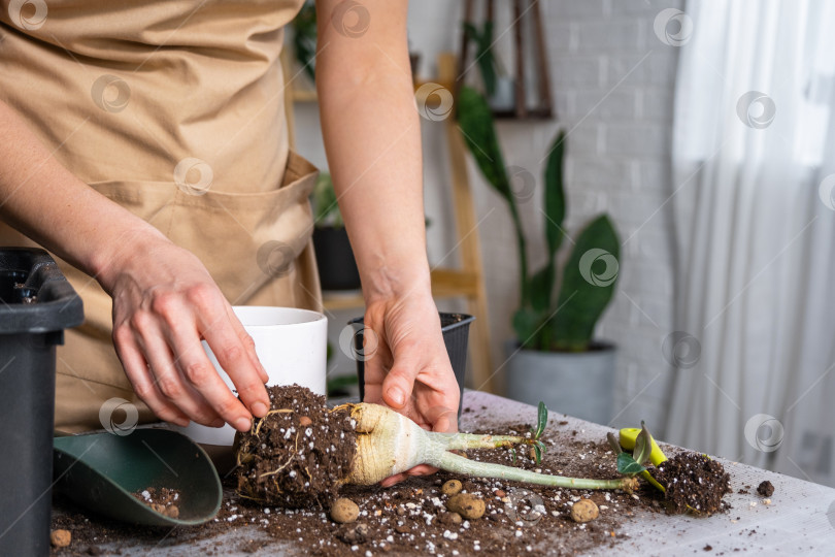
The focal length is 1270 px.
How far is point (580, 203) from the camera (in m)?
2.85
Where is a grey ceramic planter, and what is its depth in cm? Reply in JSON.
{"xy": [564, 380], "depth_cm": 261.9}
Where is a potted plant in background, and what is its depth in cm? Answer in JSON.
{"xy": [578, 297], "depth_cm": 259.5}
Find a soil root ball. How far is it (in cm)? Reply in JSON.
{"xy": [296, 451], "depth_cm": 103.3}
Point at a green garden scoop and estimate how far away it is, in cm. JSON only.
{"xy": [135, 472], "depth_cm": 107.0}
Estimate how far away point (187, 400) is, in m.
1.02
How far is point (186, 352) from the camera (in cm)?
99.4
